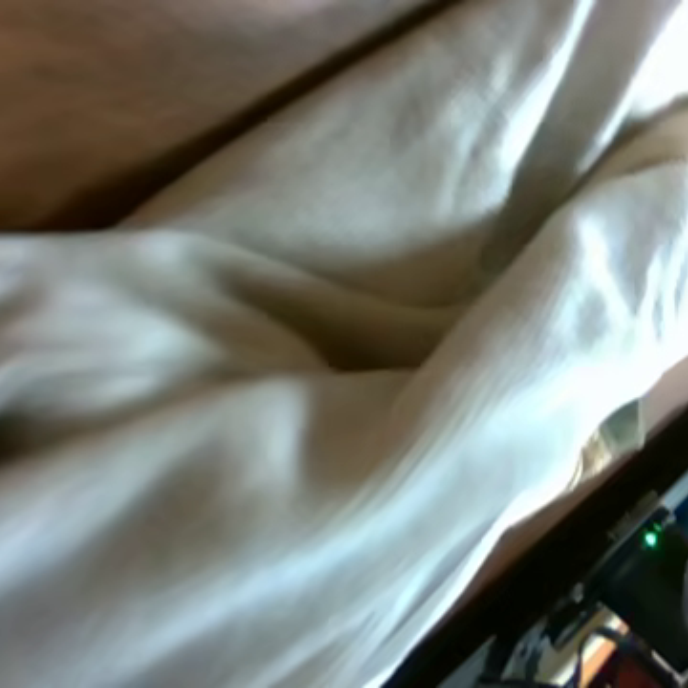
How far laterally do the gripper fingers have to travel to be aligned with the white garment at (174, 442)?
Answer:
left by 0.022 meters
